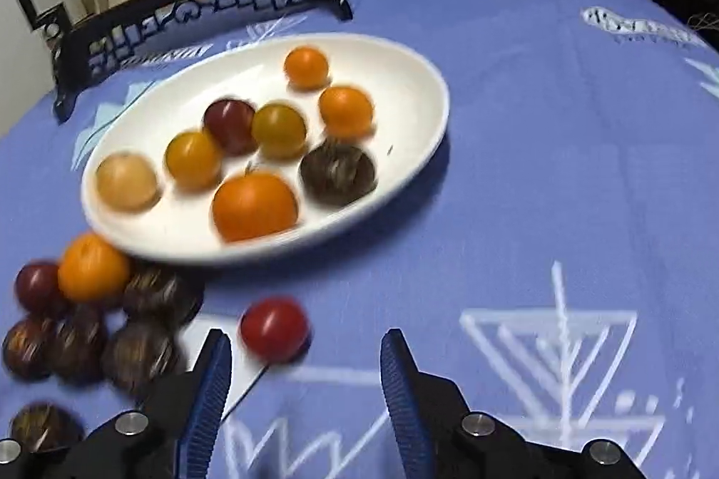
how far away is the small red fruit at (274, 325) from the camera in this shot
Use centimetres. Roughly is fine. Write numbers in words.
Eighteen centimetres
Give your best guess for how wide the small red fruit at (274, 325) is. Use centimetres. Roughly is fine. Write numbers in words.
Three centimetres
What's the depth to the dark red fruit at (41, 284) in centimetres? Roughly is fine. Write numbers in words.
Twenty-two centimetres
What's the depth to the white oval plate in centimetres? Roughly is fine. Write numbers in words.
Twenty-nine centimetres
